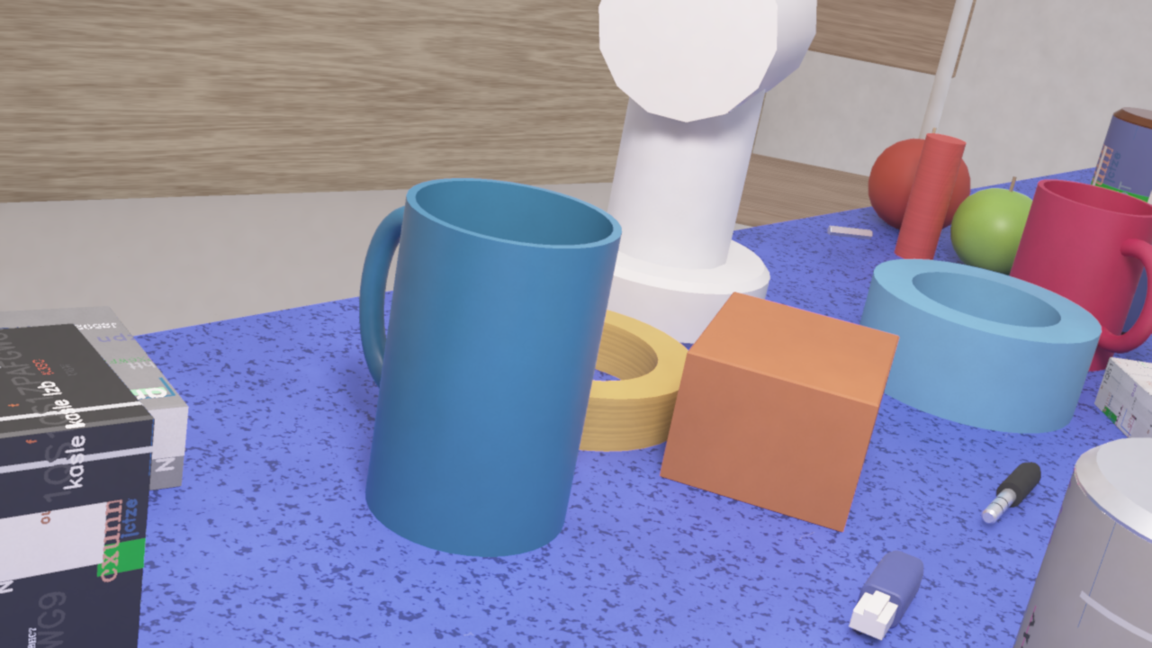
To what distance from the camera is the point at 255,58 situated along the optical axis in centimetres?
312.4

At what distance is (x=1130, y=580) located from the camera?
0.323 m

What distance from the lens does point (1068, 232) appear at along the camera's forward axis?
0.744 meters

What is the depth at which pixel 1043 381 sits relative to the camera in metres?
0.650

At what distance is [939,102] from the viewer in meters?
2.405

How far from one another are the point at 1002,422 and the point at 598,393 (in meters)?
0.224

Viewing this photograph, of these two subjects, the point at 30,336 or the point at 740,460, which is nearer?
the point at 30,336

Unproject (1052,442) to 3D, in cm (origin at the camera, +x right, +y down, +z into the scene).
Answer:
(23.1, 5.7, 65.5)

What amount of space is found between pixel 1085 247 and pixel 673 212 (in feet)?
0.782

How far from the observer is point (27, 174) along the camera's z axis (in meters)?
2.899

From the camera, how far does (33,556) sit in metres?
0.337

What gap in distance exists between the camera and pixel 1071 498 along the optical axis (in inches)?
13.65

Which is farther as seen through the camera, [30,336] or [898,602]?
[898,602]

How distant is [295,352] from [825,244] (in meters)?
0.444

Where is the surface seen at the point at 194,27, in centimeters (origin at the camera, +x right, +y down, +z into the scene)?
(-84.7, -65.9, 300.6)

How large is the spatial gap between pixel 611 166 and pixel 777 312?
340.2 centimetres

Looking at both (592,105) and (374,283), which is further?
(592,105)
